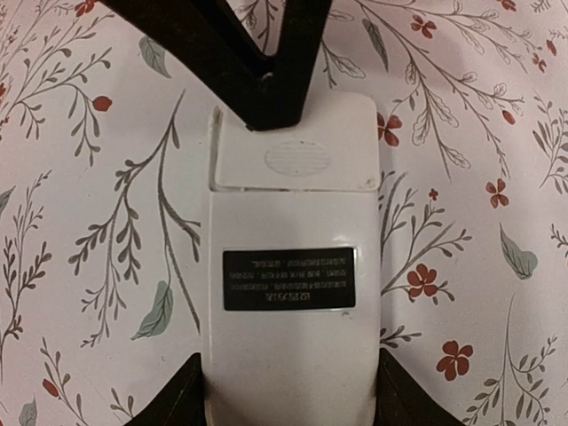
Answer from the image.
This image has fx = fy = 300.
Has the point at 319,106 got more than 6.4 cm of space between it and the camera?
yep
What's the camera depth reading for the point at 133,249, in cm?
approximately 10.2 cm
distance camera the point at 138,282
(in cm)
approximately 10.1 cm
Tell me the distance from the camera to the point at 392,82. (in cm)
approximately 11.0 cm
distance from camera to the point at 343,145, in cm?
approximately 8.7 cm
